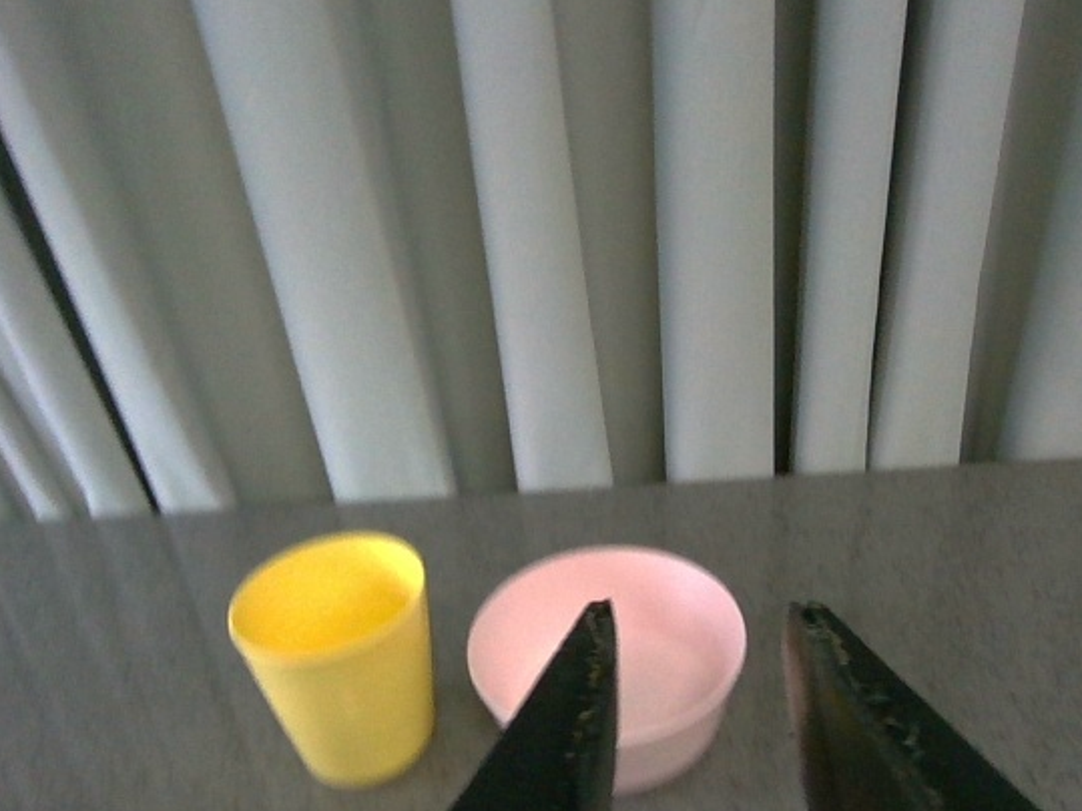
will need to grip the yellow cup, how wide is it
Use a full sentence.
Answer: The breadth of the yellow cup is about 7.1 centimeters.
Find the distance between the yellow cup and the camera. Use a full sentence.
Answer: The distance from the camera to the yellow cup is 29.8 centimeters.
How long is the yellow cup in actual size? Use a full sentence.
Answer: The longest side of the yellow cup is approximately 11.1 centimeters.
